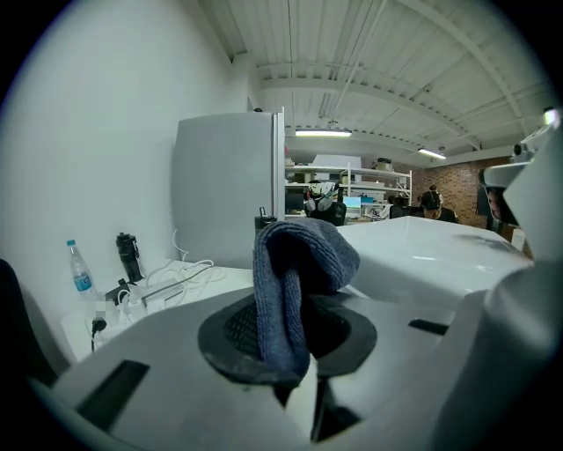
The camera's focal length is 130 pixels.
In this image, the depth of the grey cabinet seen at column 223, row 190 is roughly 0.58 m.
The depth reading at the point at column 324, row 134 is 2.43 m.
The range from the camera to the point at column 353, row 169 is 2.88 m.
